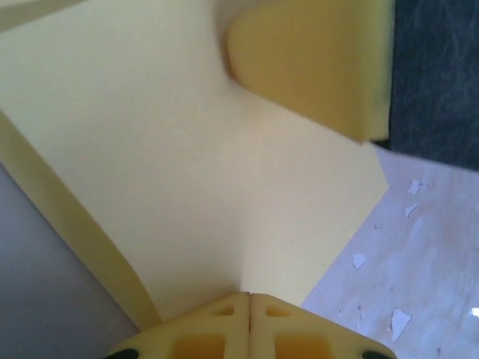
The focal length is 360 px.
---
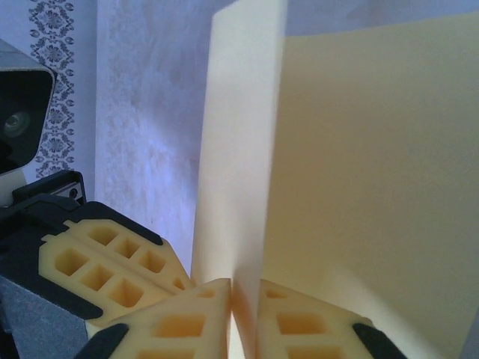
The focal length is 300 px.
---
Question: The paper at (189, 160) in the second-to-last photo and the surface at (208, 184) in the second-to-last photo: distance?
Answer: Approximately 0.008 m.

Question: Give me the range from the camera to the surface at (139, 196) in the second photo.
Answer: I'd say 0.329 m.

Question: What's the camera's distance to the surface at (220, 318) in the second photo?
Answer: Somewhere near 0.067 m.

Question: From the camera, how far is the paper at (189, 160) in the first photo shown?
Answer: 0.083 m.

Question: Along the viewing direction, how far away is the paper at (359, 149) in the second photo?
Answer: Looks like 0.099 m.

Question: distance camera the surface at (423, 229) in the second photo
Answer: It's 0.083 m away.

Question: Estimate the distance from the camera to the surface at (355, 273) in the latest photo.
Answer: It's 0.102 m away.

